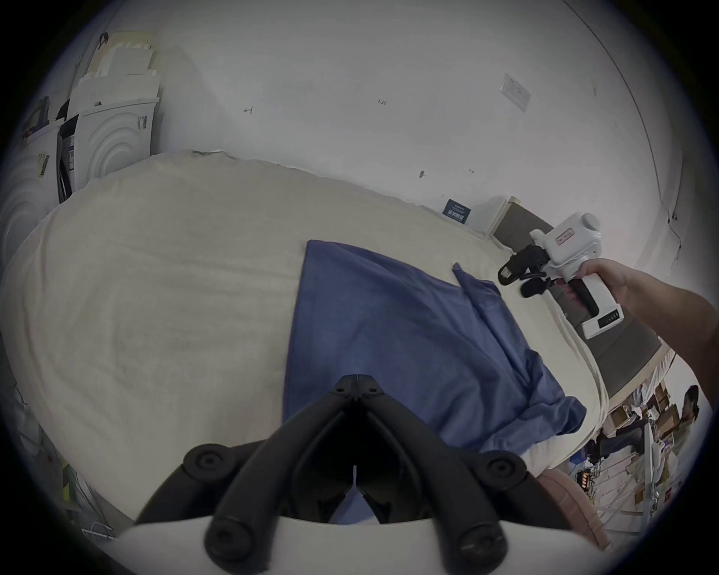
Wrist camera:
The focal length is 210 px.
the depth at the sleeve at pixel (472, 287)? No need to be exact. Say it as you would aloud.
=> Four hundred fifty-nine millimetres.
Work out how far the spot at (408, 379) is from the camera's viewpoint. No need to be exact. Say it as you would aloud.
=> Two hundred forty-seven millimetres.
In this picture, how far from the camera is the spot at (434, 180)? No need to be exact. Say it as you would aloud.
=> One thousand thirty-eight millimetres.
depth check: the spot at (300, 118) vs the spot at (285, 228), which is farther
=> The spot at (300, 118).
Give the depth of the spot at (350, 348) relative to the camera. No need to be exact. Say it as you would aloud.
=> Two hundred fifty-two millimetres.
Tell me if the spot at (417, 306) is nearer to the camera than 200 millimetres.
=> No.
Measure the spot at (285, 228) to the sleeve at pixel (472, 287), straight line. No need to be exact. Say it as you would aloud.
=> Four hundred thirty-eight millimetres.
